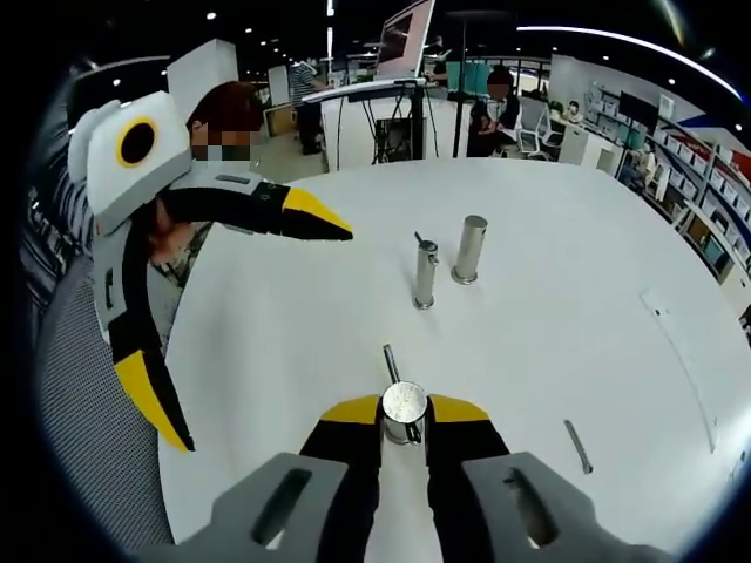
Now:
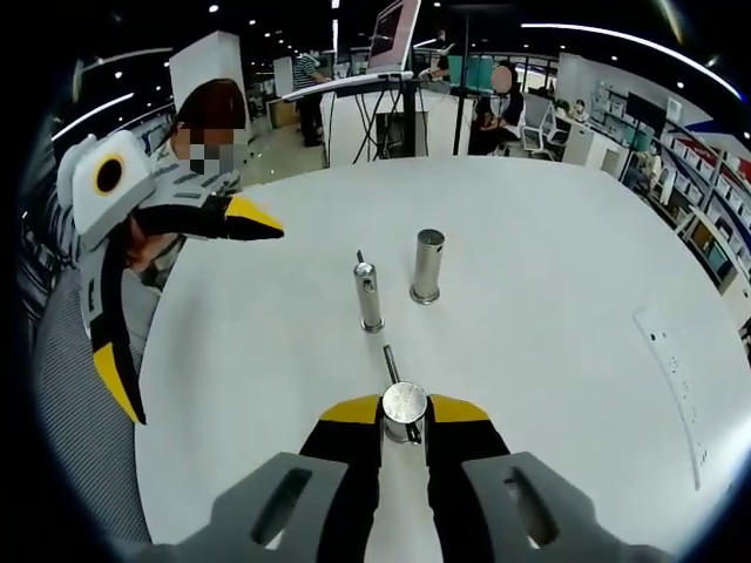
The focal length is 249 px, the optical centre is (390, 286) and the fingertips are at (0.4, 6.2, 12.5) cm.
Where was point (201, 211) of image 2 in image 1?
[251, 200]
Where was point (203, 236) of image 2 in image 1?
[249, 230]
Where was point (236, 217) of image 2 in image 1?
[296, 211]
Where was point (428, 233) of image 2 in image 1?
[473, 219]
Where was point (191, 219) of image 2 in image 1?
[238, 208]
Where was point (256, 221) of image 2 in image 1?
[320, 217]
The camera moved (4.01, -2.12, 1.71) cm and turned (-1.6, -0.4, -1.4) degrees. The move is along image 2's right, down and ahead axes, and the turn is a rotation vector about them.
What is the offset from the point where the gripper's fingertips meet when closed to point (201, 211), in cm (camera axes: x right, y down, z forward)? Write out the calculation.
Same point in image 1: (251, 200)
Lens distortion: too large to triangulate
Estimated depth ≈ 13.6 cm
Right of the camera ≈ -13.8 cm
Down from the camera ≈ -5.5 cm
From the fingertips = (right, down, depth) - fingertips = (-13.8, -5.5, 13.6) - (0.4, 6.2, 12.5) = (-14.2, -11.7, 1.1) cm
Is that point where the fingertips would close? no
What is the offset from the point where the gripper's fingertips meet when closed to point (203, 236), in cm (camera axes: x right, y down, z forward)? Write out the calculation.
Same point in image 1: (249, 230)
Lens distortion: too large to triangulate
Estimated depth ≈ 14.9 cm
Right of the camera ≈ -14.4 cm
Down from the camera ≈ -3.9 cm
From the fingertips = (right, down, depth) - fingertips = (-14.4, -3.9, 14.9) - (0.4, 6.2, 12.5) = (-14.8, -10.1, 2.4) cm
Is that point where the fingertips would close? no
